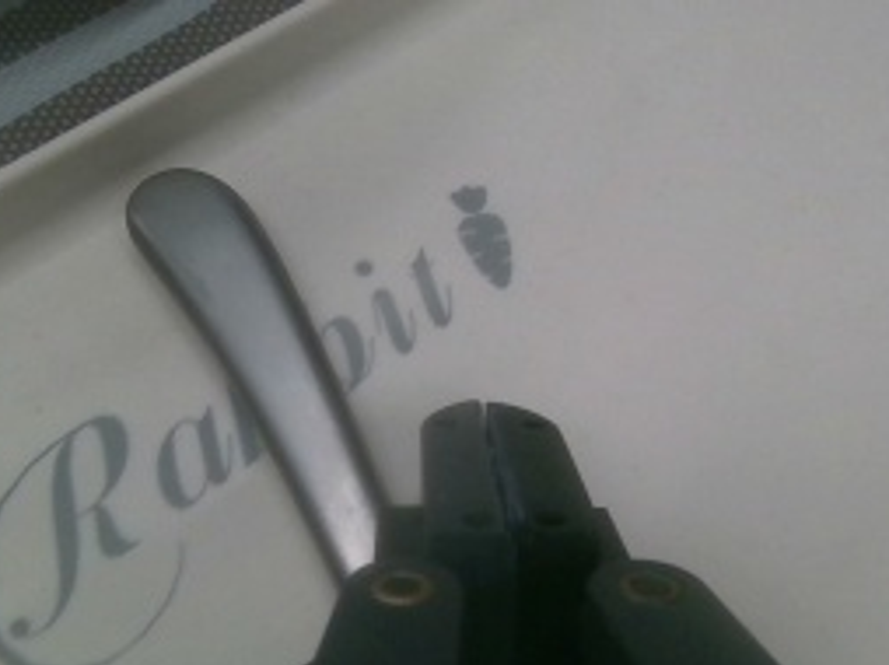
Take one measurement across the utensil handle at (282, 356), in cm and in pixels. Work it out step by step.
Real size: about 1.4 cm
Edge pixels: (237, 384), (318, 336)
Apparent size = sqrt((318 - 237)^2 + (384 - 336)^2) = 94 px
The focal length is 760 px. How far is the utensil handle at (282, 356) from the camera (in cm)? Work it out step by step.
Distance = focal length * real size / apparent size = 760 * 1.4 / 94 = 11.3 cm
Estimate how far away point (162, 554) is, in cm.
10.7
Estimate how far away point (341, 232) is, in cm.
12.6
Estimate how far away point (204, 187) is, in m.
0.12
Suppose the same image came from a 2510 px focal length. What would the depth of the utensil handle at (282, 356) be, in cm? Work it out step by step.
Distance = focal length * real size / apparent size = 2510 * 1.4 / 94 = 37.4 cm
